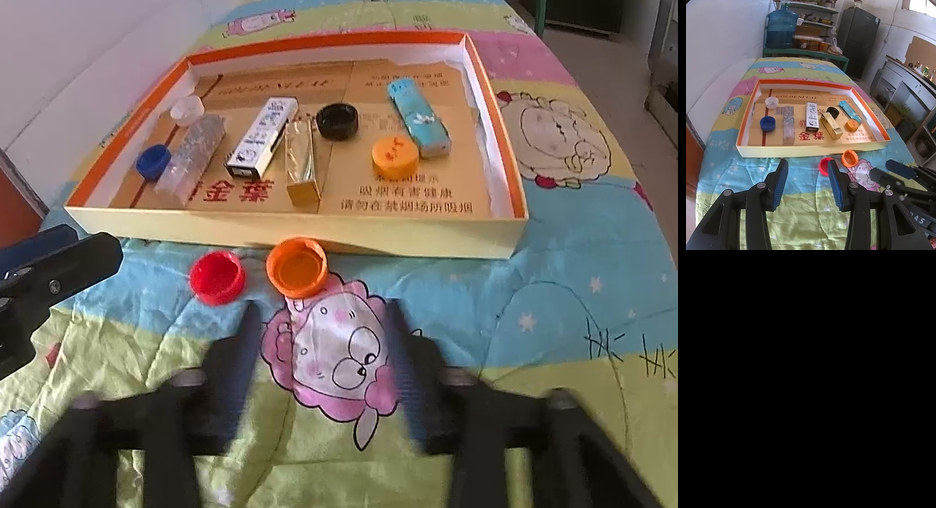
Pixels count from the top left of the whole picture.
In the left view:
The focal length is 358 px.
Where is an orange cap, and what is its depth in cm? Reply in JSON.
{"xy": [297, 267], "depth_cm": 18.6}
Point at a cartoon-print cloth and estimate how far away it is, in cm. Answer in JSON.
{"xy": [563, 287], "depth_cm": 15.5}
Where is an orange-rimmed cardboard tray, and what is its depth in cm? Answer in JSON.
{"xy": [499, 148], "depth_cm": 19.9}
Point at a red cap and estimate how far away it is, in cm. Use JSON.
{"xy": [216, 268], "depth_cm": 18.9}
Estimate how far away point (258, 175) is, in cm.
23.7
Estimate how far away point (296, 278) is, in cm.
18.2
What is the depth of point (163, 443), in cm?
5.4
